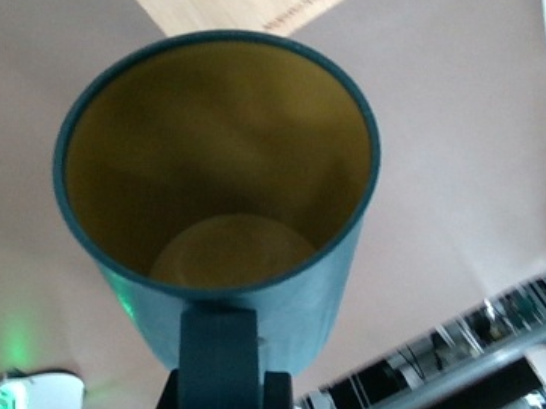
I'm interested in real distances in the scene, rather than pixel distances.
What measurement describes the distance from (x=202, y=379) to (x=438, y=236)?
3.483 feet

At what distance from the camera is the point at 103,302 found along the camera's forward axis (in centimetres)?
93.2

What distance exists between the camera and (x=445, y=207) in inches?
41.35

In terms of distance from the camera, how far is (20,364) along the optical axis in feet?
3.246

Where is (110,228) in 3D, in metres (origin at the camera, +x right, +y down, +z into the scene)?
(-0.048, 0.007, 0.173)

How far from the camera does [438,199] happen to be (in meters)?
1.024

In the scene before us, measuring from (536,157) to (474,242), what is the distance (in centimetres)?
23.8

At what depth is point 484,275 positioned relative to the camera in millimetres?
1342

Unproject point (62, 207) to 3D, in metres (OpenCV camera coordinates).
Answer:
(-0.049, 0.001, 0.136)

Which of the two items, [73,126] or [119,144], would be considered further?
[119,144]

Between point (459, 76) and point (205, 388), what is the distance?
76.0 cm

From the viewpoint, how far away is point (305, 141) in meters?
0.172

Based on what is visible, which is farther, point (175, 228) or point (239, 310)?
point (175, 228)

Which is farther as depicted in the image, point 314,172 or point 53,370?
point 53,370

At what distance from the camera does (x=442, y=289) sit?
4.347ft

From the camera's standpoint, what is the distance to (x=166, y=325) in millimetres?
139

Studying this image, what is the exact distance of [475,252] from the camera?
1.235m

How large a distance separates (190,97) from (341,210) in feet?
0.179

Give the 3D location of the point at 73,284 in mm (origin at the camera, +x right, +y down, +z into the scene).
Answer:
(-299, 119, 869)

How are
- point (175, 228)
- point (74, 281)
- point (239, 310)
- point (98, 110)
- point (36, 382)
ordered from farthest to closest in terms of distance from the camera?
point (36, 382)
point (74, 281)
point (175, 228)
point (98, 110)
point (239, 310)

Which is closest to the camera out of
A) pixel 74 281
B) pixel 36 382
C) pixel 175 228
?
pixel 175 228

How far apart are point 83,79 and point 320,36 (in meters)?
0.266

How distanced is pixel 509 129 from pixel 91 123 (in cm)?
89.1
